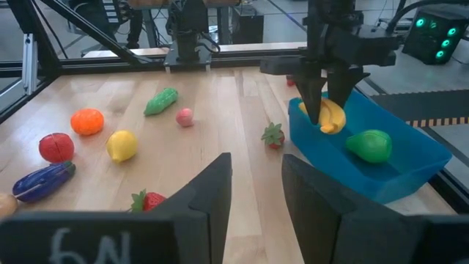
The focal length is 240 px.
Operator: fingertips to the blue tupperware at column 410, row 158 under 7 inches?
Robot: no
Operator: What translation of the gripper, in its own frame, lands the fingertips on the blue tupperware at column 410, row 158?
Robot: 9.1 inches to the right, 3.6 inches down, 7.7 inches forward
